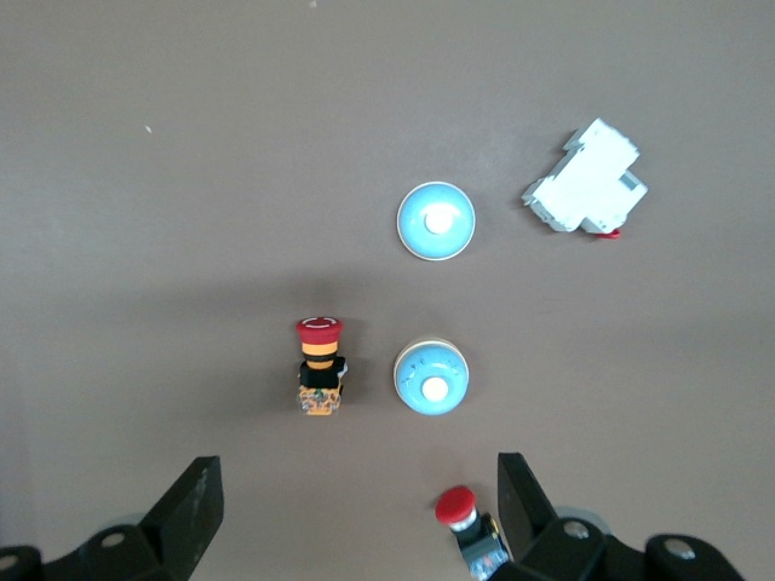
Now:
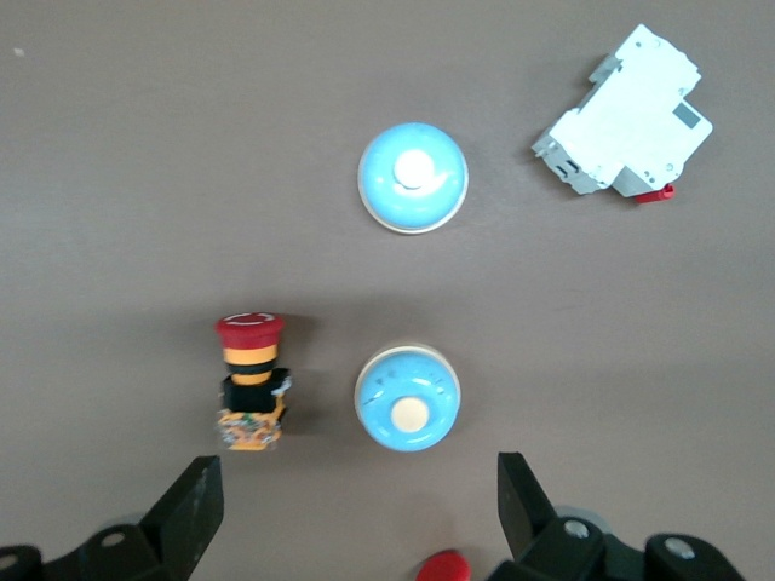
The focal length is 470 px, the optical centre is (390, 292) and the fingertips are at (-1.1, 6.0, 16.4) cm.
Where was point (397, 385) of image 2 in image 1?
[425, 368]
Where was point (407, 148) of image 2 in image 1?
[433, 204]
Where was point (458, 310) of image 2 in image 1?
[467, 314]
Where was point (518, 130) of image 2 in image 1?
[512, 184]
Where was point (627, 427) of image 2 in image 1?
[591, 397]
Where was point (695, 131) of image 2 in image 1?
[634, 192]
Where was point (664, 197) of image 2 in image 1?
[613, 237]
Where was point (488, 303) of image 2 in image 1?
[489, 309]
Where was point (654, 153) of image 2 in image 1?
[605, 207]
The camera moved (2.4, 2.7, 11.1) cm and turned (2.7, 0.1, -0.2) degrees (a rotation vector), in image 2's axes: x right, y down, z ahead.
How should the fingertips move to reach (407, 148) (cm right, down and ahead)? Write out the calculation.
Match in image 1: (433, 204)
Lens distortion: small
Without the rotation = (433, 204) rotated by (-2.7, -0.1, 0.2) degrees = (432, 227)
Parallax in y = 227 - 148 = 79 px
Pixels from centre = 227 - 292 = -65 px
Depth = (focal length * move down - pixels from centre * move ahead) / parallax = (470 * 2.7 - (-65) * 11.1) / 79 = (1269 - (-721.5)) / 79 = 1990.5 / 79 = 25.2 cm
Right of the camera = (x - centre x) * depth / focal length = (407 - 390) * 25.2 / 470 = 0.9 cm
Down from the camera = (y - centre y) * depth / focal length = (148 - 292) * 25.2 / 470 = -7.7 cm
From the fingertips = (right, down, depth) - fingertips = (0.9, -7.7, 25.2) - (-1.1, 6.0, 16.4) = (2.0, -13.7, 8.8) cm
Would the fingertips close on that exact spot? no
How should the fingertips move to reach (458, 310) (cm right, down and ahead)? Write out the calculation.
Match in image 1: (467, 314)
Lens distortion: small
Without the rotation = (467, 314) rotated by (-2.7, -0.1, 0.2) degrees = (466, 337)
Parallax in y = 337 - 310 = 27 px
Pixels from centre = 337 - 292 = 45 px
Depth = (focal length * move down - pixels from centre * move ahead) / parallax = (470 * 2.7 - 45 * 11.1) / 27 = (1269 - 499.5) / 27 = 769.5 / 27 = 28.5 cm
Right of the camera = (x - centre x) * depth / focal length = (458 - 390) * 28.5 / 470 = 4.1 cm
Down from the camera = (y - centre y) * depth / focal length = (310 - 292) * 28.5 / 470 = 1.1 cm
From the fingertips = (right, down, depth) - fingertips = (4.1, 1.1, 28.5) - (-1.1, 6.0, 16.4) = (5.2, -4.9, 12.1) cm
Would the fingertips close on that exact spot? no
